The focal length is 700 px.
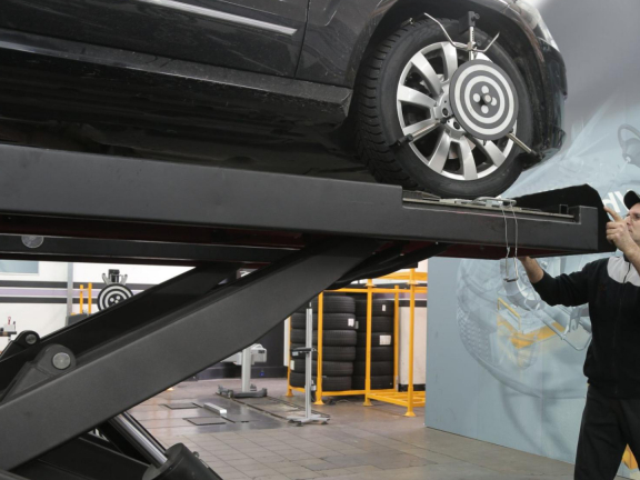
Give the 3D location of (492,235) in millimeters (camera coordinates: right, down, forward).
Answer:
(425, -12, 1696)

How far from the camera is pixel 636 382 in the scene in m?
2.45

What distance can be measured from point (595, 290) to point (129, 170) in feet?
6.57

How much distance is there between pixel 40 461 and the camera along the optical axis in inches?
67.9

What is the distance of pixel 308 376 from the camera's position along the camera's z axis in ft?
20.7

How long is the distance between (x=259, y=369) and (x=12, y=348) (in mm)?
8248

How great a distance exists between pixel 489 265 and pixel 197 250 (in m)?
3.73

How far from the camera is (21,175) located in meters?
1.29

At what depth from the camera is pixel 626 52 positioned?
15.3ft

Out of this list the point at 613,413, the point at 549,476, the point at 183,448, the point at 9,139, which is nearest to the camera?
the point at 183,448

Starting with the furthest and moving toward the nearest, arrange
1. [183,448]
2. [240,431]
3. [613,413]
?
1. [240,431]
2. [613,413]
3. [183,448]

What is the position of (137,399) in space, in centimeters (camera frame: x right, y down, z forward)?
(-37, 32, 143)

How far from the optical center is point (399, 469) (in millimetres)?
4769

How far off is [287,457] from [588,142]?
3116mm

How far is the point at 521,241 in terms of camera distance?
1.74 meters

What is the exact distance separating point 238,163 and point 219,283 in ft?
1.43

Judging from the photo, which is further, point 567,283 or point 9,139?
point 567,283

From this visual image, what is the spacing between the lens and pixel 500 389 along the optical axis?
5.46m

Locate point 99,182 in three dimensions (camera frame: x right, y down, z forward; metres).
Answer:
(-0.41, -0.11, 1.34)

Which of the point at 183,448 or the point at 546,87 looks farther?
the point at 546,87

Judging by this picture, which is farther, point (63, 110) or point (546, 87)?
point (546, 87)

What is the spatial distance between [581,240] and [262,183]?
913 mm

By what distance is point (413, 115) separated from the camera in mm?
2114
